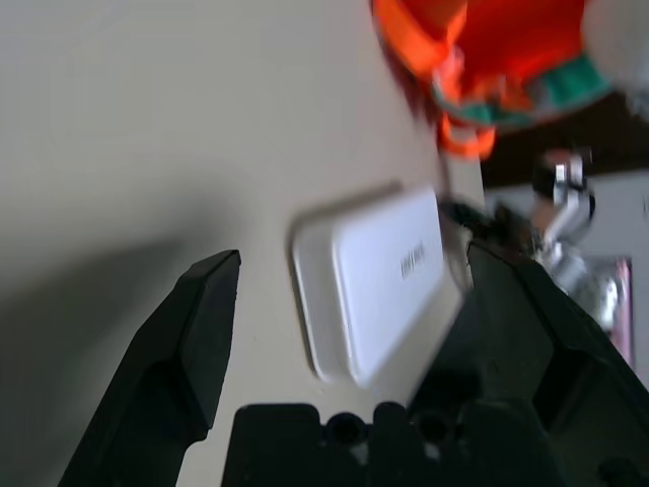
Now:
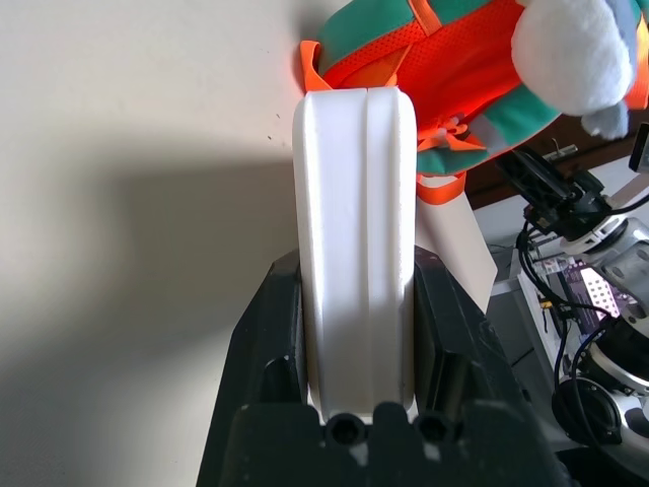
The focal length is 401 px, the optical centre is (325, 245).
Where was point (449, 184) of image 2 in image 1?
[472, 148]
